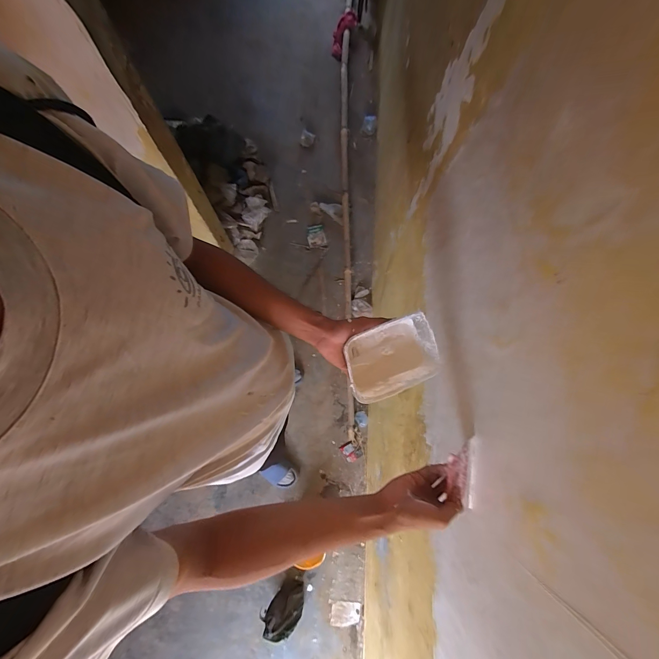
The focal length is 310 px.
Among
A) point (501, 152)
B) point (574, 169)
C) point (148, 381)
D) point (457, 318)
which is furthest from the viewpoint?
point (457, 318)

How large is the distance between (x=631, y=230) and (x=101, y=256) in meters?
0.438

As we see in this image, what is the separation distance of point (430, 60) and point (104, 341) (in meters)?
1.207

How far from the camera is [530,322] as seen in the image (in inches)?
16.31

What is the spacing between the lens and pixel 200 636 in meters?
1.277

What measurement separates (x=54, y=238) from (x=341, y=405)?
1.375 meters

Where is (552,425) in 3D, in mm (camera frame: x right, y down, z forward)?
(266, 114, 371)

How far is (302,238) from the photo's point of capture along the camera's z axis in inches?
63.12

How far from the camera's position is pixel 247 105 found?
168.3cm

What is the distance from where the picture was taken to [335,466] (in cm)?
140.1

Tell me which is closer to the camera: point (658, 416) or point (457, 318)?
point (658, 416)

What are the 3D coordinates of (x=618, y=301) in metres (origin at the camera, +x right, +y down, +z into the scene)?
(0.274, -0.026, 0.295)

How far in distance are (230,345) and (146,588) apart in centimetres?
23.5

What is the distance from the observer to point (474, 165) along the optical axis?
0.577 m

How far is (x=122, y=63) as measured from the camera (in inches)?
24.81

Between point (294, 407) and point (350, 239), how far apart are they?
88.7cm

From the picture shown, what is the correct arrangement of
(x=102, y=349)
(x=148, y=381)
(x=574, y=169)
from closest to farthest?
(x=102, y=349) → (x=148, y=381) → (x=574, y=169)

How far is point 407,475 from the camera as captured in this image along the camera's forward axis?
49.4 cm

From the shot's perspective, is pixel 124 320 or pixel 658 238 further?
pixel 658 238

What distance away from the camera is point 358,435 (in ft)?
4.703

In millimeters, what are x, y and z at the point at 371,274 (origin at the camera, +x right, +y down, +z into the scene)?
(210, -271, 1551)

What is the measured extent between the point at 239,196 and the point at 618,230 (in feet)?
5.114

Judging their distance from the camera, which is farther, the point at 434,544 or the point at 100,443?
the point at 434,544
